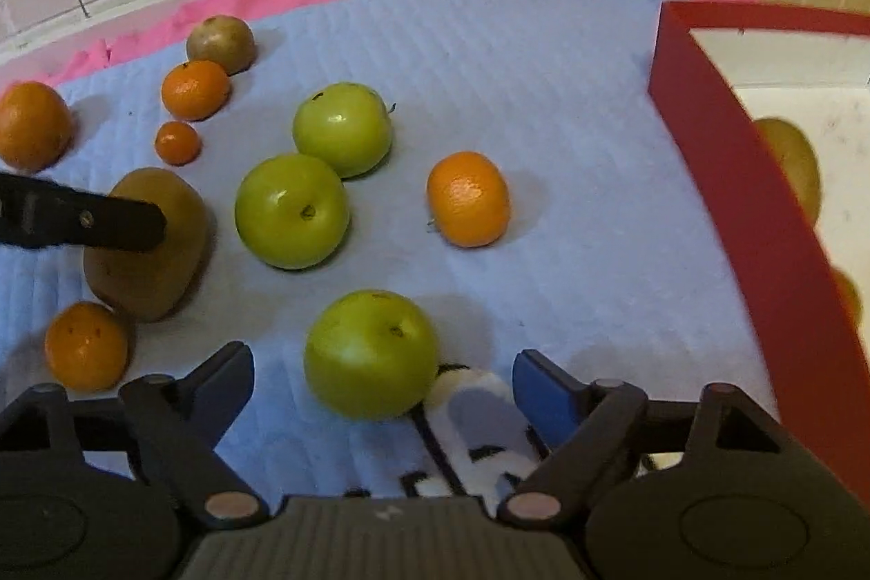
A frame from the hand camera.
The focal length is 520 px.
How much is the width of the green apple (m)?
0.046 m
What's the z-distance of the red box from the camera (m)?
0.188 m
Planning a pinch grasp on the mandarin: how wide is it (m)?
0.035 m
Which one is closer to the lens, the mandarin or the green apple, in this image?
the green apple
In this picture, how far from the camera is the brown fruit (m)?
0.187 m
